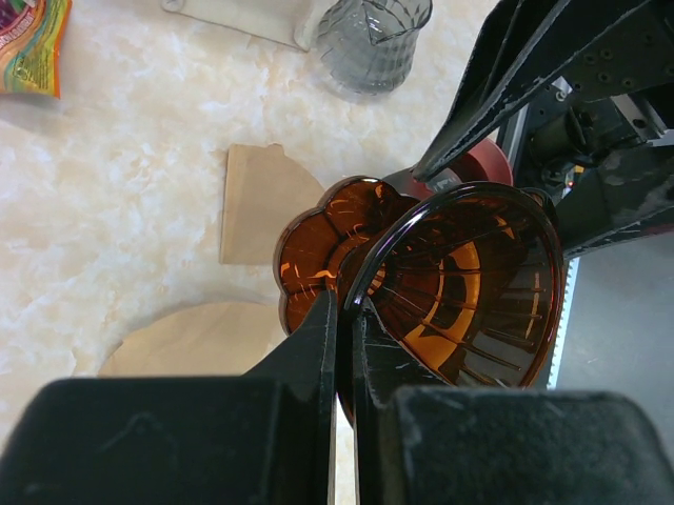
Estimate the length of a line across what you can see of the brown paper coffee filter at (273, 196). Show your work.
True size ≈ 11.0 cm
Edges: (268, 263), (277, 144)
Size in pixels = √((277 - 268)² + (263 - 144)²) = 119 px
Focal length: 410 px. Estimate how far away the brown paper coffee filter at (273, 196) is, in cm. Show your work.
Depth = focal length × true size / size in pixels = 410 × 11.0 / 119 = 37.9 cm
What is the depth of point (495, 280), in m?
0.183
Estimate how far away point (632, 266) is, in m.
0.532
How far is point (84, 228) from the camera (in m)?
0.344
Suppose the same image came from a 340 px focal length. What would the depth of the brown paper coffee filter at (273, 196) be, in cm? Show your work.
Depth = focal length × true size / size in pixels = 340 × 11.0 / 119 = 31.4 cm
